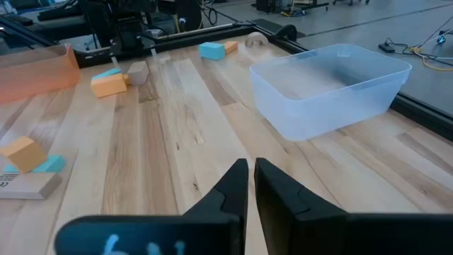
Q1. First claim: the light blue block at <211, 49> is closer to the camera than the plain tan wooden block at <24, 153>. Second claim: the plain tan wooden block at <24, 153> is closer to the camera than the light blue block at <211, 49>. Which should be rejected, the first claim or the second claim?
A1. the first claim

Q2. To stack the plain tan wooden block at <24, 153> on top of the light blue block at <211, 49>, which way across the picture must the plain tan wooden block at <24, 153> be moved, left or right?
A2. right

Q3. Quick one: tapping the orange block at <109, 85> to move it nearer the light blue block at <211, 49>. left or right side, as seen in the image?
A3. left

Q4. A robot reported the plain tan wooden block at <24, 153> as the less distant object compared with the orange block at <109, 85>. Was that report accurate?
A4. yes

